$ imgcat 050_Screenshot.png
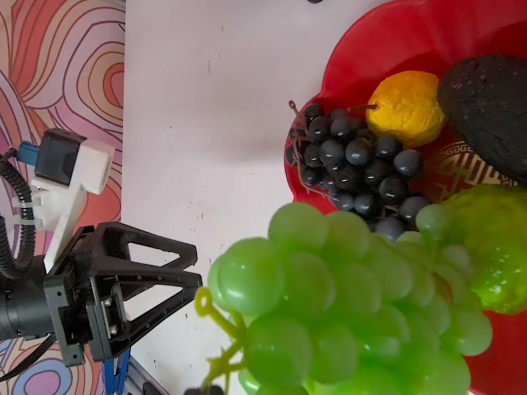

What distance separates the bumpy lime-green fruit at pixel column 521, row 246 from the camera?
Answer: The picture puts the bumpy lime-green fruit at pixel column 521, row 246 at a depth of 20.6 cm.
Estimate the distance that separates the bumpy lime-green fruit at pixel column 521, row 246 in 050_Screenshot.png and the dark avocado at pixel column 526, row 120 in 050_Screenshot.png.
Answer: Taking depth into account, the bumpy lime-green fruit at pixel column 521, row 246 in 050_Screenshot.png and the dark avocado at pixel column 526, row 120 in 050_Screenshot.png are 6.2 cm apart.
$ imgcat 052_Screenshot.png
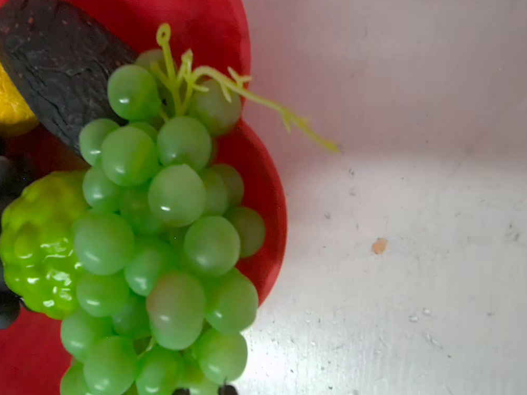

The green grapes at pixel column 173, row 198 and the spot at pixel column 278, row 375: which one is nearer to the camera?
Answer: Between the green grapes at pixel column 173, row 198 and the spot at pixel column 278, row 375, the one closer to the camera is the green grapes at pixel column 173, row 198.
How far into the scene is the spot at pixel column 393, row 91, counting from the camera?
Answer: Relative to the camera, the spot at pixel column 393, row 91 sits at a depth of 17.0 cm.
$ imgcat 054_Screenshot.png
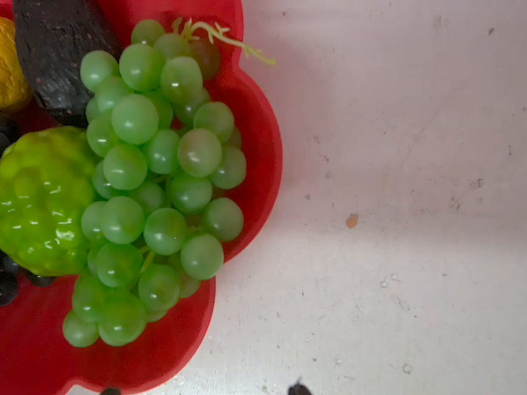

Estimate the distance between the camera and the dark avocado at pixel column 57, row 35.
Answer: The depth of the dark avocado at pixel column 57, row 35 is 16.2 cm.
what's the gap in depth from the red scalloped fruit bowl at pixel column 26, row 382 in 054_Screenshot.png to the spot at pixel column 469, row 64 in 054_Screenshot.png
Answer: The spot at pixel column 469, row 64 in 054_Screenshot.png sits deeper in the scene than the red scalloped fruit bowl at pixel column 26, row 382 in 054_Screenshot.png, by 4.4 cm.
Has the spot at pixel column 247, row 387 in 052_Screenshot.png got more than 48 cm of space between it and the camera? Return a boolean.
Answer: False
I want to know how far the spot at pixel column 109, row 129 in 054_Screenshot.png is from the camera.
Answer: The depth of the spot at pixel column 109, row 129 in 054_Screenshot.png is 14.1 cm.
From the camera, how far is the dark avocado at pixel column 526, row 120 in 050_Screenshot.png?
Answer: The scene depth at the dark avocado at pixel column 526, row 120 in 050_Screenshot.png is 21.3 cm.
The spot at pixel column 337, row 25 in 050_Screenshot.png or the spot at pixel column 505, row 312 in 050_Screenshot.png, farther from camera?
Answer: Between the spot at pixel column 337, row 25 in 050_Screenshot.png and the spot at pixel column 505, row 312 in 050_Screenshot.png, the more distant from the lens is the spot at pixel column 337, row 25 in 050_Screenshot.png.
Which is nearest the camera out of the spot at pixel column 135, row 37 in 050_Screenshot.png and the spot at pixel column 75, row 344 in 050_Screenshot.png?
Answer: Of the spot at pixel column 135, row 37 in 050_Screenshot.png and the spot at pixel column 75, row 344 in 050_Screenshot.png, the camera is closer to the spot at pixel column 75, row 344 in 050_Screenshot.png.
